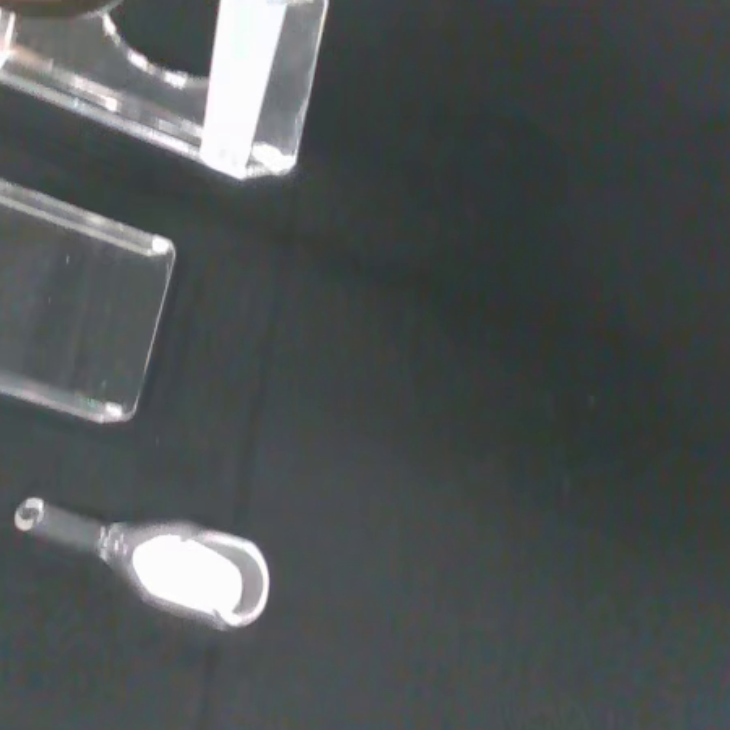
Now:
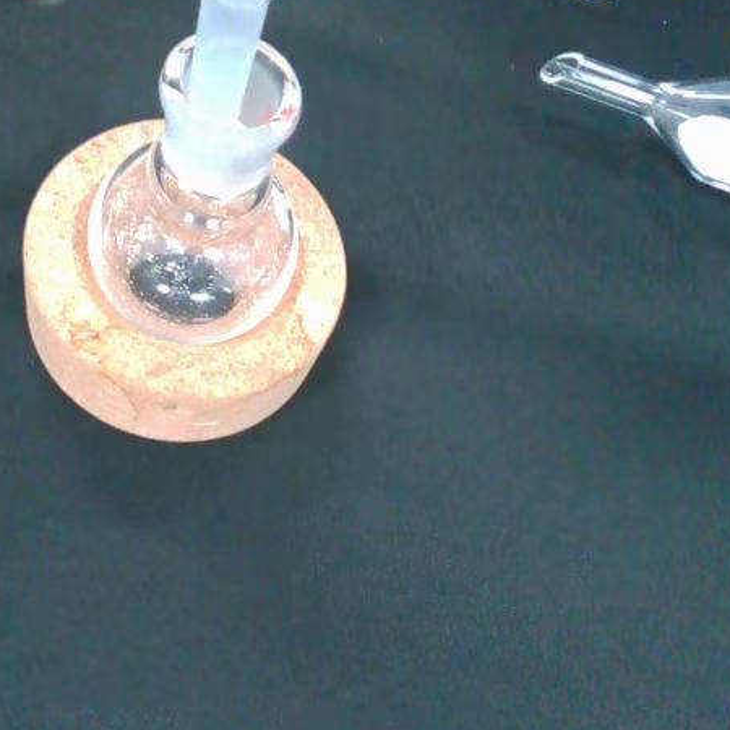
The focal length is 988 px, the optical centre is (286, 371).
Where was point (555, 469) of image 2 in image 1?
out of view
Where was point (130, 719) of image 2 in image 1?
out of view
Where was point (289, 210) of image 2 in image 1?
out of view
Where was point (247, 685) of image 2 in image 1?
out of view
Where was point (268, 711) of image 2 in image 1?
out of view
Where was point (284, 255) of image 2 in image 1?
out of view
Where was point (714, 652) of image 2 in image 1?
out of view
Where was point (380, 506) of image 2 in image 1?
out of view
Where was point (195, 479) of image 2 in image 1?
out of view
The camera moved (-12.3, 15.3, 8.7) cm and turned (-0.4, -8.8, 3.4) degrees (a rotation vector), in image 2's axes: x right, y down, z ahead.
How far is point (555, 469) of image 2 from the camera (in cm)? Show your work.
In image 1: out of view, so can't triangulate
Estimated depth ~ 27.1 cm
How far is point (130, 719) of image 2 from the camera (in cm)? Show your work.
In image 1: out of view, so can't triangulate
Estimated depth ~ 22.1 cm
